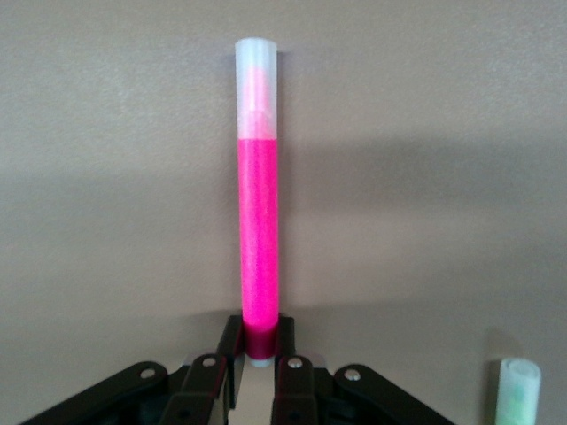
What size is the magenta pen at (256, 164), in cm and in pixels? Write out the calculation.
Physical span: about 13.1 cm
Edges: (255, 38), (259, 365)
Apparent span = sqrt((259 - 255)^2 + (365 - 38)^2) = 327 px
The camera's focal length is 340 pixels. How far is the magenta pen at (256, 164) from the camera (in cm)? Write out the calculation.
Depth = focal length * physical span / apparent span = 340 * 13.1 / 327 = 13.6 cm
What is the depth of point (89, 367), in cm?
17.5
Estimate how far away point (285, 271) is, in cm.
15.8
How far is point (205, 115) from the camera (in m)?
0.14
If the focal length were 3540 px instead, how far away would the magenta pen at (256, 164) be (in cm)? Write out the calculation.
Depth = focal length * physical span / apparent span = 3540 * 13.1 / 327 = 141.8 cm
